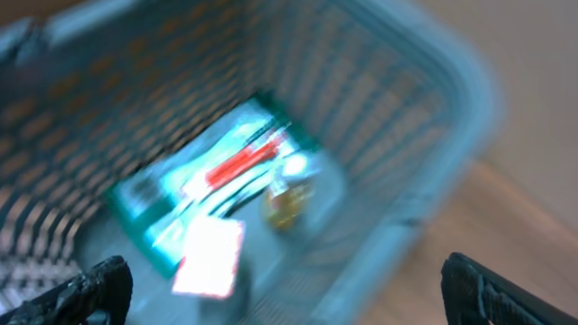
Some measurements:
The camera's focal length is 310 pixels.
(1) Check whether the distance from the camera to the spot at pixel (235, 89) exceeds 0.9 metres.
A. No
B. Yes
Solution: A. No
